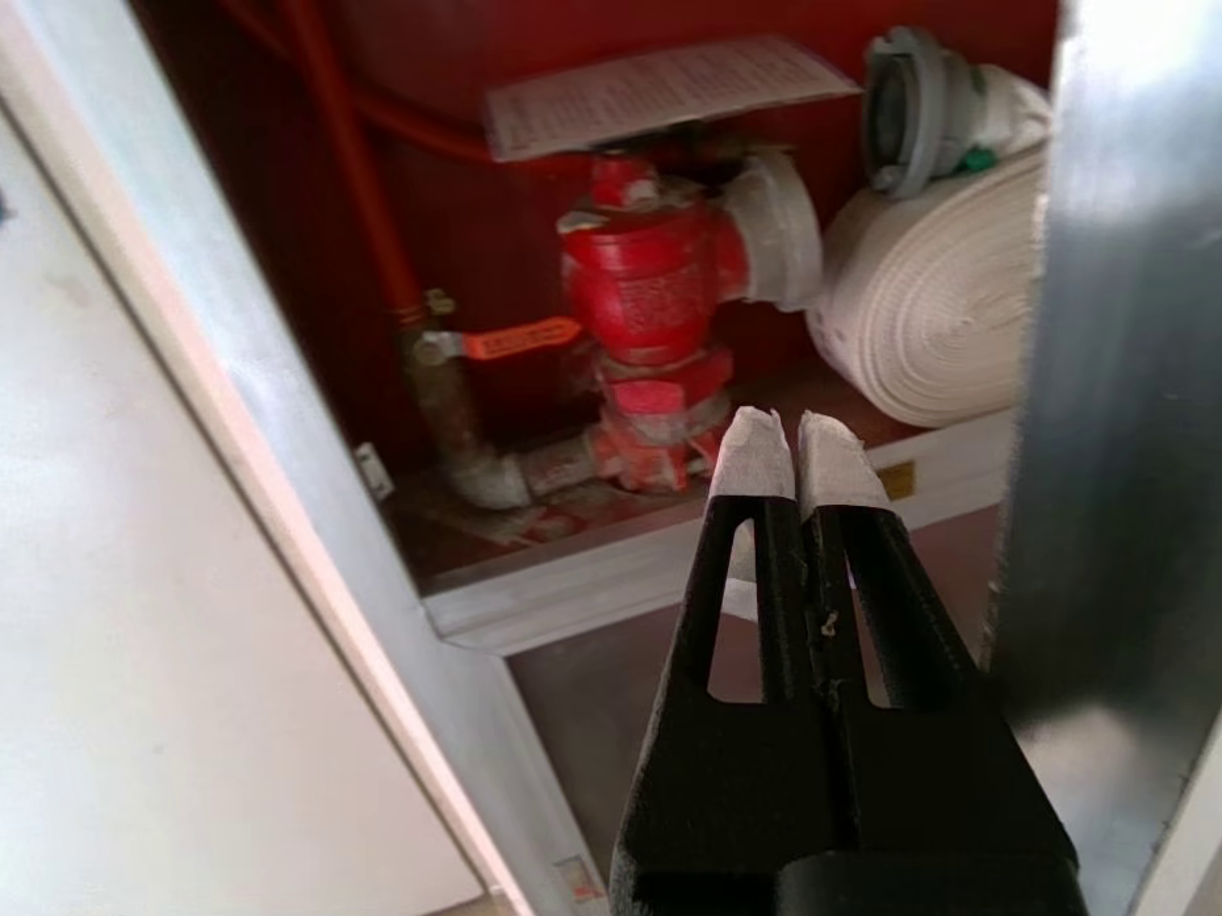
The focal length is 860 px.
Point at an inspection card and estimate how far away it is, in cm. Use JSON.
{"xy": [661, 92], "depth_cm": 48.0}
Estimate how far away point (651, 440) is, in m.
0.62
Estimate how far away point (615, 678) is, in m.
0.68
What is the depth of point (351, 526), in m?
0.52
